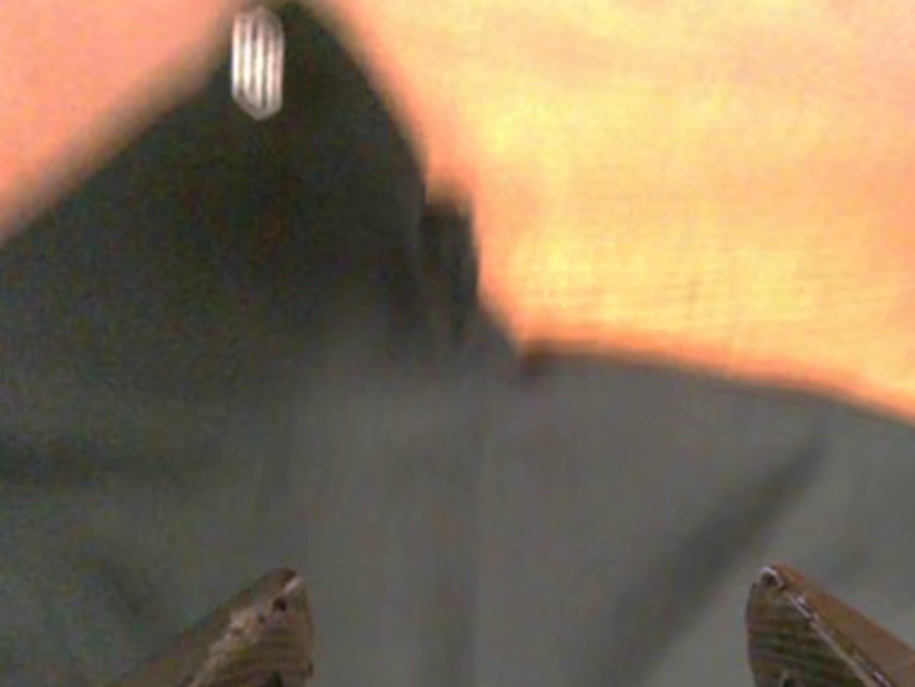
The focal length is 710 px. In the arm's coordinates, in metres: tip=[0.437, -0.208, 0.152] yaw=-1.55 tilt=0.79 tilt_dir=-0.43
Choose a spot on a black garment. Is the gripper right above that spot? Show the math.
Black garment: at (211, 395)
Spot straight below the gripper: (338, 558)
Error right in the picture ≈ -0.045 m
Error up in the picture ≈ 0.051 m
Picture right, in the arm's axes = (cos(yaw), sin(yaw)) = (cos(-1.55), sin(-1.55)) = (0.021, -1.000)
Picture up, in the arm's axes = (-sin(yaw), cos(yaw)) = (1.000, 0.021)
Move = error right · picture right + error up · picture up = -0.045 · (0.021, -1.000) + 0.051 · (1.000, 0.021) = (0.050, 0.046) m
Goal = tip + move = (0.437, -0.208) + (0.050, 0.046) = (0.487, -0.162) m
Length of the move = √(0.050² + 0.046²) = 0.068 m
Lined up (within 0.02 m)? 0.068 ≥ 0.02, so no
